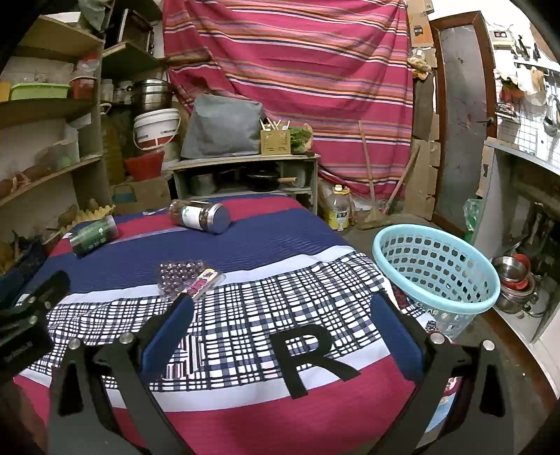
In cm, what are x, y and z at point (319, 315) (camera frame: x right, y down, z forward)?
(4.3, 9.6, 22.6)

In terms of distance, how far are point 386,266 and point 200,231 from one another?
35.2 centimetres

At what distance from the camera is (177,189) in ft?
3.31

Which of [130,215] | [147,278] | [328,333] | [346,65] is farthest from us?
[346,65]

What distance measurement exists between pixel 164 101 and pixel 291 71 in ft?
2.73

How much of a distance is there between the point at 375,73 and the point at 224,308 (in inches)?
70.40

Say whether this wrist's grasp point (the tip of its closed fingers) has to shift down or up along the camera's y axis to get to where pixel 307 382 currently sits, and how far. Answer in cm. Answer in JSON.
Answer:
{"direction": "down", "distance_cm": 9.7}

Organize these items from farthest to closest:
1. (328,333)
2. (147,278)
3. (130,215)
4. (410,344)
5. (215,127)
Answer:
1. (215,127)
2. (130,215)
3. (147,278)
4. (328,333)
5. (410,344)

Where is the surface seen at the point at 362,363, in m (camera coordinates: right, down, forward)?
(0.076, 0.126, 0.164)

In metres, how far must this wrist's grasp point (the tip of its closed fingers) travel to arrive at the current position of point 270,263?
0.19

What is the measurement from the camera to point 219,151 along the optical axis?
1075mm

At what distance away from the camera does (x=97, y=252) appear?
351mm

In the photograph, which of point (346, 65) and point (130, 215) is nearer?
point (130, 215)

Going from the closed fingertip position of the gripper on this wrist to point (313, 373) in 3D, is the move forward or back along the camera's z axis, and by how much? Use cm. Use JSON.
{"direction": "forward", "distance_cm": 3.2}

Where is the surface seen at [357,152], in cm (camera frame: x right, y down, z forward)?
(57.5, -58.3, 148.3)

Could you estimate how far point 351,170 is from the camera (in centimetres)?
152.1

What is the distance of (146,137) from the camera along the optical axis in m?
0.98

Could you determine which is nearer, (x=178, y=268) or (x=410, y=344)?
(x=410, y=344)

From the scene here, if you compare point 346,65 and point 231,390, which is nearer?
point 231,390

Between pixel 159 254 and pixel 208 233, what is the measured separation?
0.356 ft

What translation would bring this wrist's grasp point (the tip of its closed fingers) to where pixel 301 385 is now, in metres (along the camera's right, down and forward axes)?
(0.017, 0.099, 0.022)

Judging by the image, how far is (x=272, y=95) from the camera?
120.3 centimetres

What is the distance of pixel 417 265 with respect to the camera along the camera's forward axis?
1.328 ft

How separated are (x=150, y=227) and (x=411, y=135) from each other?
196.4cm

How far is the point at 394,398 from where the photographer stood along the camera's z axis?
12.3 cm

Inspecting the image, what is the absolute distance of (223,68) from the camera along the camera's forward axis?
3.514 ft

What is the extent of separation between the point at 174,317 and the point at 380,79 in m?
1.87
